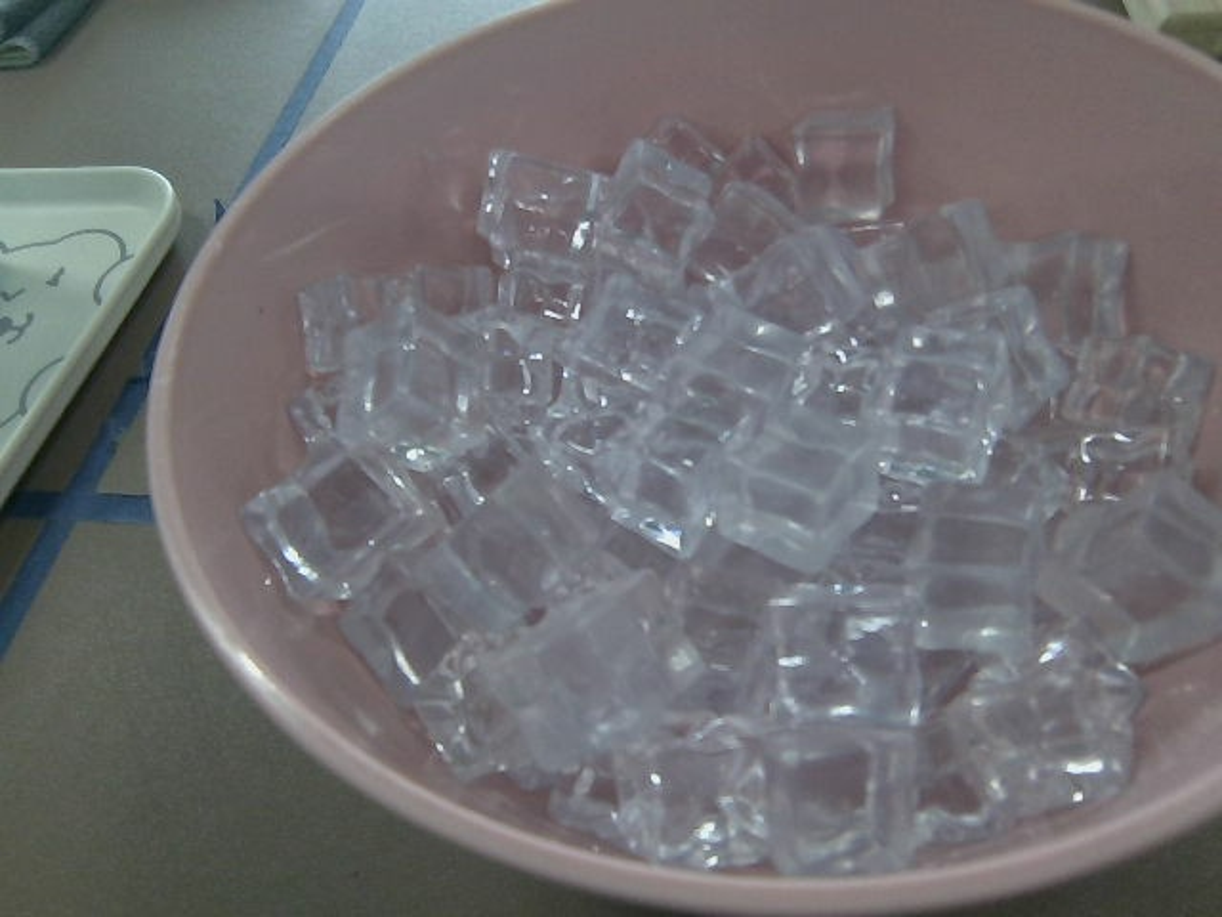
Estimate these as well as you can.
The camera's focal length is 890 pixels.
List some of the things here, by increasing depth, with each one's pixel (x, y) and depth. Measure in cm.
clear plastic ice cube: [839, 799]; 13.0 cm
clear plastic ice cube: [820, 654]; 14.3 cm
clear plastic ice cube: [594, 675]; 14.4 cm
clear plastic ice cube: [1140, 568]; 14.6 cm
clear plastic ice cube: [791, 490]; 16.5 cm
clear plastic ice cube: [417, 398]; 17.2 cm
clear plastic ice cube: [1137, 381]; 17.5 cm
clear plastic ice cube: [940, 402]; 17.6 cm
clear plastic ice cube: [1075, 279]; 19.1 cm
pink bowl: [1051, 113]; 19.4 cm
clear plastic ice cube: [531, 209]; 20.2 cm
clear plastic ice cube: [806, 281]; 20.3 cm
clear plastic ice cube: [655, 209]; 20.6 cm
clear plastic ice cube: [747, 218]; 21.4 cm
clear plastic ice cube: [844, 167]; 22.2 cm
clear plastic ice cube: [755, 163]; 22.3 cm
white tray: [79, 247]; 33.3 cm

